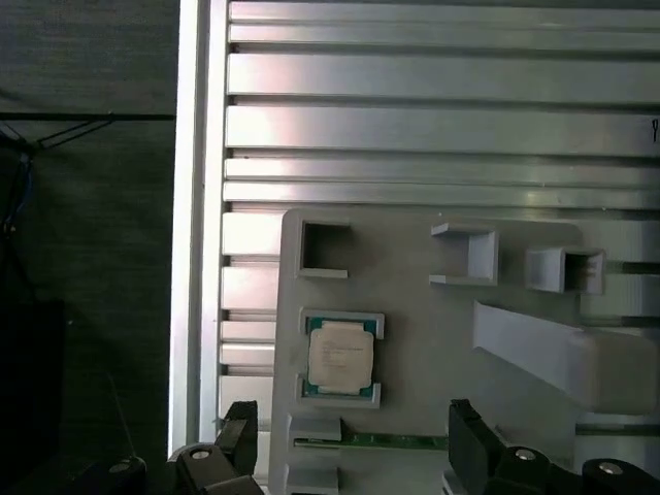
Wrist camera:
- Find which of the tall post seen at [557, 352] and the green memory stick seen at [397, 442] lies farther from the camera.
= green memory stick
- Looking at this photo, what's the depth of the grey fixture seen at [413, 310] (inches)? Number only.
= 11.5
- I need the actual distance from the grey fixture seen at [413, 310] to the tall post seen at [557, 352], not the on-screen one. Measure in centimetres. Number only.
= 12.0
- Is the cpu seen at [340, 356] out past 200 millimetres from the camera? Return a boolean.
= True
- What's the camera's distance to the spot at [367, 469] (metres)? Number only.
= 0.290
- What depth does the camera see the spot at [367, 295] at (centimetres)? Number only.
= 29.3
